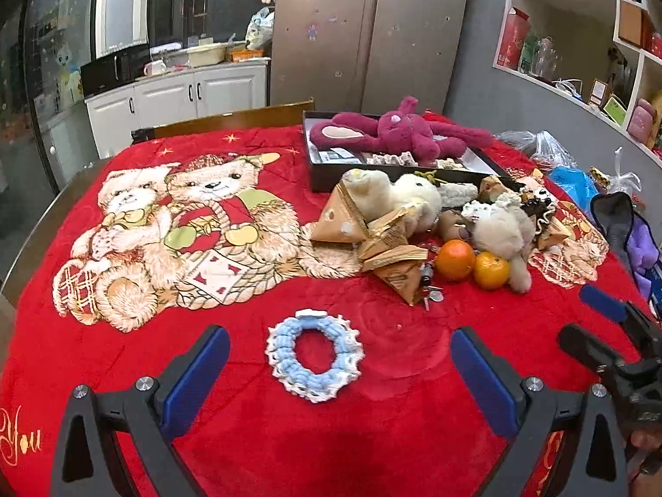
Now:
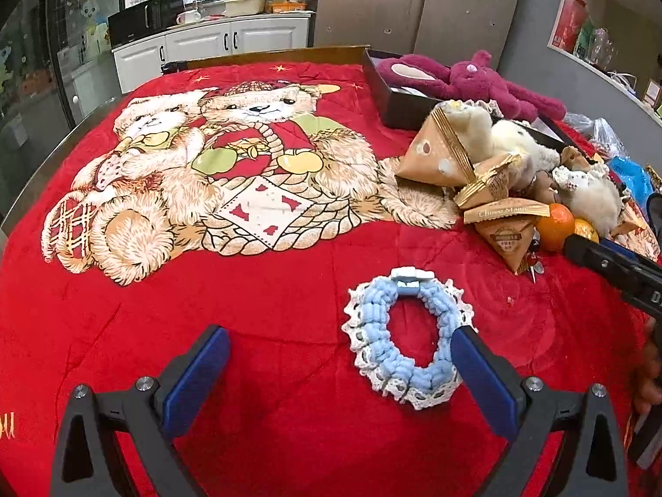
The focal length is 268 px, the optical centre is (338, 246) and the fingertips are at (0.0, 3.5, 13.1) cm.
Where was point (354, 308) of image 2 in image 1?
[272, 339]
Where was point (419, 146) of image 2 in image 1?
[326, 214]
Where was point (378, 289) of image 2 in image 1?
[286, 326]
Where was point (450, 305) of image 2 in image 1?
[340, 331]
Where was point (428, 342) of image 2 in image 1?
[326, 358]
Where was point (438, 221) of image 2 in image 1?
[344, 271]
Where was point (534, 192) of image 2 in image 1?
[439, 231]
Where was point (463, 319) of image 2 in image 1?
[349, 339]
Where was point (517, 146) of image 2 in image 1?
[414, 197]
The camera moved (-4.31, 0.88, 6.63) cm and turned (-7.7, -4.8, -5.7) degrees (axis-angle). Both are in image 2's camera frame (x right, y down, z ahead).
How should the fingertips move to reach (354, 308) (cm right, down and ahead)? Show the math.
Same point in image 1: (272, 339)
Lens distortion: too large to triangulate
Depth ≈ 12.0 cm
Right of the camera = (x - centre x) * depth / focal length = (354 - 338) * 12.0 / 268 = 0.7 cm
Down from the camera = (y - centre y) * depth / focal length = (308 - 246) * 12.0 / 268 = 2.8 cm
Offset = (right, down, depth) - fingertips = (0.7, 2.8, 12.0) - (0.0, 3.5, 13.1) = (0.7, -0.7, -1.1) cm
Would the fingertips close on that exact spot? yes
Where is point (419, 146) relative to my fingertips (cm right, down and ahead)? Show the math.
Same point in image 1: (326, 214)
Lens distortion: too large to triangulate
Depth ≈ 17.5 cm
Right of the camera ≈ 5.7 cm
Down from the camera ≈ -7.1 cm
Offset = (right, down, depth) - fingertips = (5.7, -7.1, 17.5) - (0.0, 3.5, 13.1) = (5.7, -10.6, 4.4) cm
Would the fingertips close on that exact spot? no
